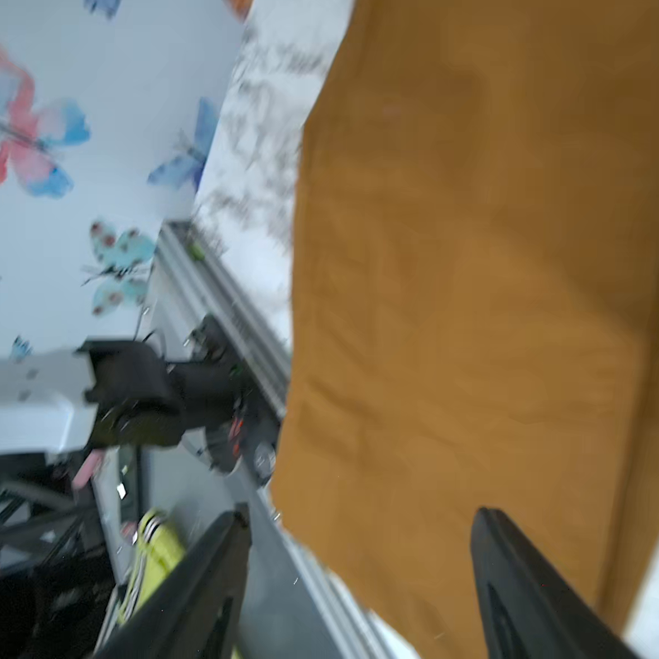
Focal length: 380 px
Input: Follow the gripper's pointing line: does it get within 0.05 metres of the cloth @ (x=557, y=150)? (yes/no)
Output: no
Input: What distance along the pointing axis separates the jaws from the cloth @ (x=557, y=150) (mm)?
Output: I'd say 125 millimetres.
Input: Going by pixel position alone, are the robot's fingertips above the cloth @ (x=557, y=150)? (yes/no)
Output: No.
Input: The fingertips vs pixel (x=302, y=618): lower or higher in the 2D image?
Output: In the 2D image, the fingertips appear higher than pixel (x=302, y=618).
